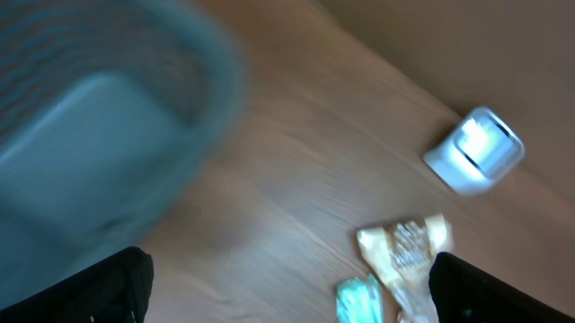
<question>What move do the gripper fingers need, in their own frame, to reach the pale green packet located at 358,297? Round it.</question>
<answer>4 in right, then 13 in down, then 10 in forward</answer>
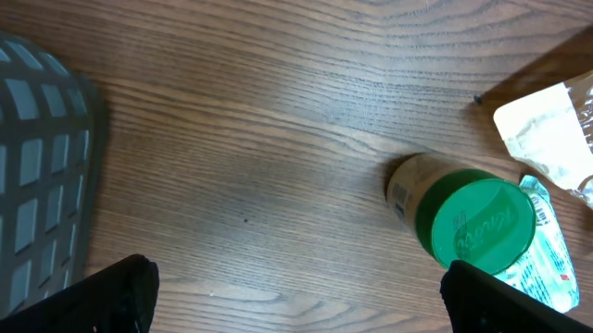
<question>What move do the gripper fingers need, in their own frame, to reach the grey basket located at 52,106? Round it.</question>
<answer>5 in left, then 1 in up, then 3 in forward</answer>
